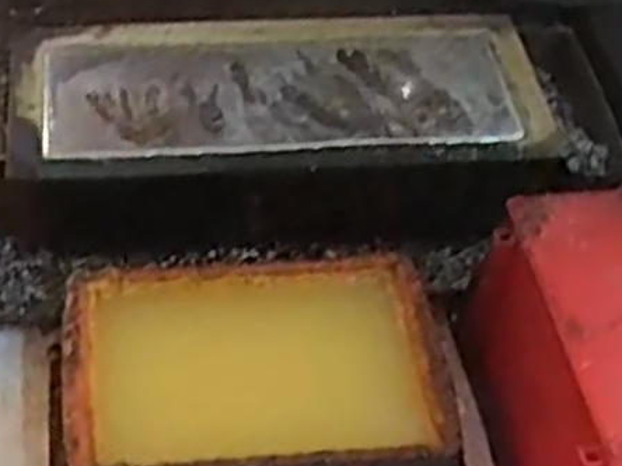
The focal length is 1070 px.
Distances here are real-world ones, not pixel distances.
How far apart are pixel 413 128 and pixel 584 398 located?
0.223m

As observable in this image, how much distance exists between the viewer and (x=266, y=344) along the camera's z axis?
60.1cm

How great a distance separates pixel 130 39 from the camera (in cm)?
70.3

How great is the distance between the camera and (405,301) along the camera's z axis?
23.99 inches

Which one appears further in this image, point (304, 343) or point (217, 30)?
point (217, 30)

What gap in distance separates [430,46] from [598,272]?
0.729 ft

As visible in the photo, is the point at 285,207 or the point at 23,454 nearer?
the point at 23,454

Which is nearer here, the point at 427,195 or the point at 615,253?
the point at 615,253

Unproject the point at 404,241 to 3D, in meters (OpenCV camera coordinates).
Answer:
(0.061, 0.006, 0.706)

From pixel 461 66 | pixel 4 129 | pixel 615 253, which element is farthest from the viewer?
pixel 461 66

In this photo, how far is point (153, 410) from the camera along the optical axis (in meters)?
0.589

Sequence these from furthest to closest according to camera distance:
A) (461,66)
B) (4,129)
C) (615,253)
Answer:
(461,66), (4,129), (615,253)

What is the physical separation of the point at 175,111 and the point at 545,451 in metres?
0.297

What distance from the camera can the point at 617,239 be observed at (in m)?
0.584

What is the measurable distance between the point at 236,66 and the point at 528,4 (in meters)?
0.304

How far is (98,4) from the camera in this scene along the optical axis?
0.858 meters

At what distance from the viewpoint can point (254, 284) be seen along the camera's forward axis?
23.93 inches

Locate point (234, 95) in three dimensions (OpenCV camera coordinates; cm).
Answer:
(-4.8, -8.7, 67.5)

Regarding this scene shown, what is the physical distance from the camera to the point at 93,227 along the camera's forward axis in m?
0.687

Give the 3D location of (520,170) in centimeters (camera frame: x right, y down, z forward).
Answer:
(12.7, -3.8, 66.1)

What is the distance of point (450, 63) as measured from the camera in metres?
0.710

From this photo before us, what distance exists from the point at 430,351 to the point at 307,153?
15.0 centimetres

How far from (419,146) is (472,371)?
0.139 m
